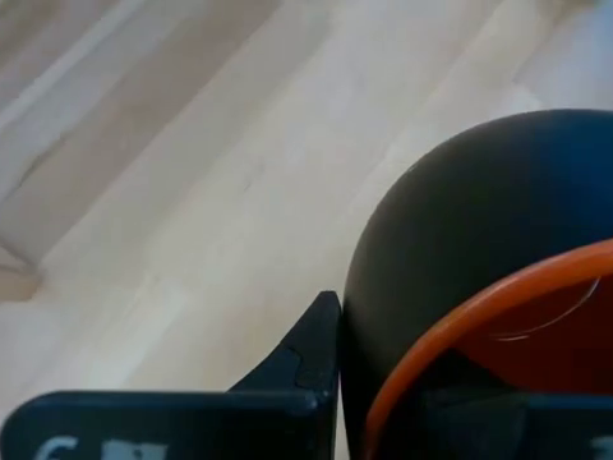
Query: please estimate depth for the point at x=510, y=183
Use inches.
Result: 2.9 inches
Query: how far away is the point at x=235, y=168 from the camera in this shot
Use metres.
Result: 0.313 metres
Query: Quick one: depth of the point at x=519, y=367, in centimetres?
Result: 13.2 centimetres
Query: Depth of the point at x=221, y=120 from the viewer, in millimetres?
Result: 319 millimetres
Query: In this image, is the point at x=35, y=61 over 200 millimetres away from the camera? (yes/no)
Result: yes
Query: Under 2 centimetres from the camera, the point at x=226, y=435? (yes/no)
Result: no
